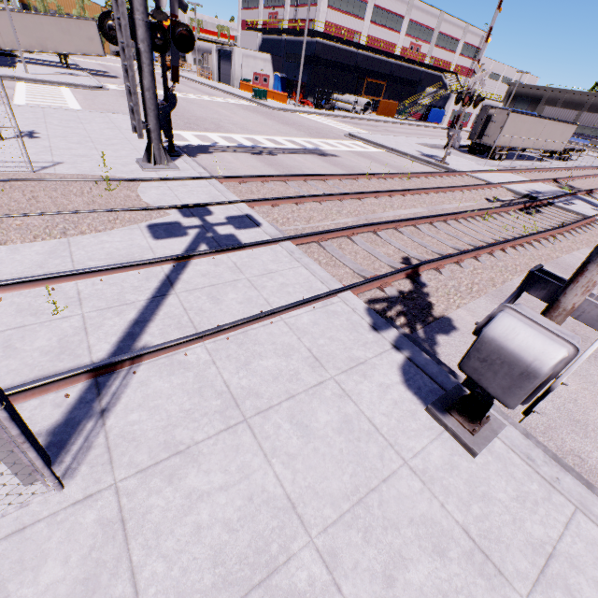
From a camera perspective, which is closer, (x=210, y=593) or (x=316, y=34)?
(x=210, y=593)

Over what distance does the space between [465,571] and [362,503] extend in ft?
3.07

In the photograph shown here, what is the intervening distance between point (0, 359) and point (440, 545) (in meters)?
4.93

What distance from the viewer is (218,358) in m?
3.89

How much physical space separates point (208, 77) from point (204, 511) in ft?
215

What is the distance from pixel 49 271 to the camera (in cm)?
475

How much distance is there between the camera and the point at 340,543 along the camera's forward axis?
2527 mm

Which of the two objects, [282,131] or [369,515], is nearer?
[369,515]

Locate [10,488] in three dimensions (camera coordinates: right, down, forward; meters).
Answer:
(-2.39, 1.57, 2.48)

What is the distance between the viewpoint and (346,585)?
91.4 inches

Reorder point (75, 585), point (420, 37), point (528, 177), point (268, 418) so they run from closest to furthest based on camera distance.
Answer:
point (75, 585) < point (268, 418) < point (528, 177) < point (420, 37)

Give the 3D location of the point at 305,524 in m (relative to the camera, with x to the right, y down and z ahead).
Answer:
(0.05, 1.96, 2.59)

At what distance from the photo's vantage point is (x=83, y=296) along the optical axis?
4.41 m

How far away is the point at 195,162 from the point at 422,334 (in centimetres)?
1057

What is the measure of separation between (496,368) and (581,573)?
1947 mm

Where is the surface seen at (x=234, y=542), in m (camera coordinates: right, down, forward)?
(-0.53, 1.97, 2.42)

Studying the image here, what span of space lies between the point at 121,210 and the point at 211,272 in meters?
3.05

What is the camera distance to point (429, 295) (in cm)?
631

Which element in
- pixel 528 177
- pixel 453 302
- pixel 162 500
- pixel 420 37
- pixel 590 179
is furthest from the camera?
pixel 420 37

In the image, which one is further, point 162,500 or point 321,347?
point 321,347

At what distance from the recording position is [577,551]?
9.04ft

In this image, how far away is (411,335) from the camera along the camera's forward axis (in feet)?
17.4

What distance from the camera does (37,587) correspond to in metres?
2.07
